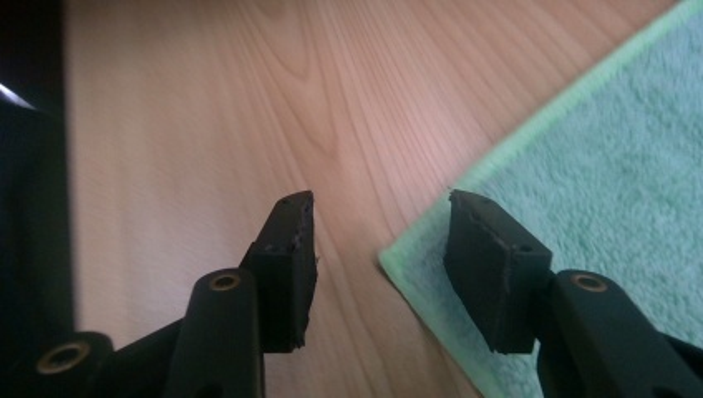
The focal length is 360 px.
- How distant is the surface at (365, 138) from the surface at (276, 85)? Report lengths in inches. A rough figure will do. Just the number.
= 2
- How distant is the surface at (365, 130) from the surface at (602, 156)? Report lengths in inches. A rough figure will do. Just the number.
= 3
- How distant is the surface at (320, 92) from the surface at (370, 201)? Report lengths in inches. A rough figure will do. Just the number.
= 2
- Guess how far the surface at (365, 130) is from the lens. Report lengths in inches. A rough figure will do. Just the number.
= 5
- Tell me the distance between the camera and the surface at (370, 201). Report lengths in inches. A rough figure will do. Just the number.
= 5
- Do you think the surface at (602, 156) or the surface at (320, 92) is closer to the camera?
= surface at (602, 156)
